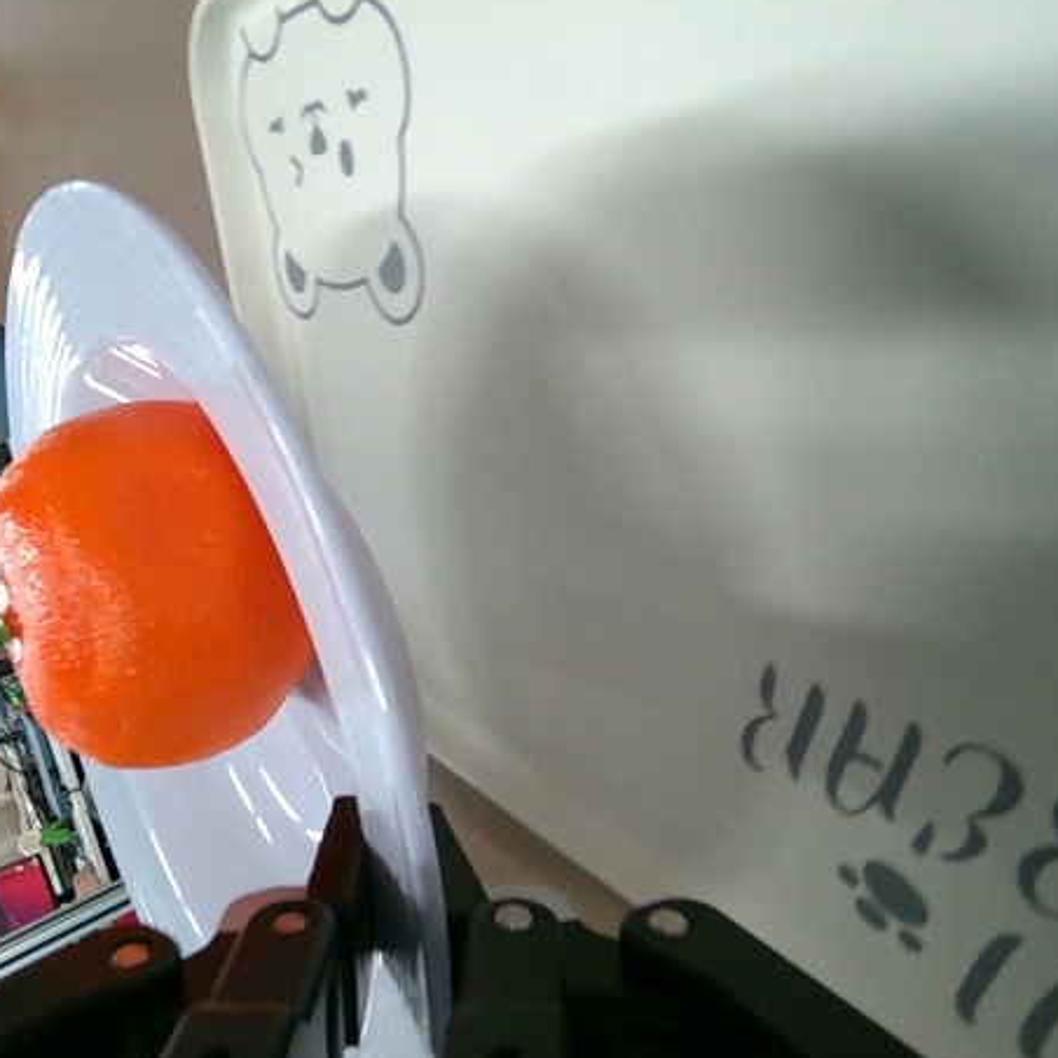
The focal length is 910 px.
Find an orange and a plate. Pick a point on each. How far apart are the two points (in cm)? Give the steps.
Orange: pixel (143, 598), depth ≈ 15.3 cm
Plate: pixel (118, 317), depth ≈ 17.4 cm
Offset across the image ≈ 5.4 cm
Depth offset = 17.4 - 15.3 = 2.1 cm
Straight-line distance = √(offset across the image² + depth offset²) = √(5.4² + 2.1²) = 5.8 cm
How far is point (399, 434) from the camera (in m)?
0.30
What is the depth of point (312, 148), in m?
0.30
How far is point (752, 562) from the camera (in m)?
0.19
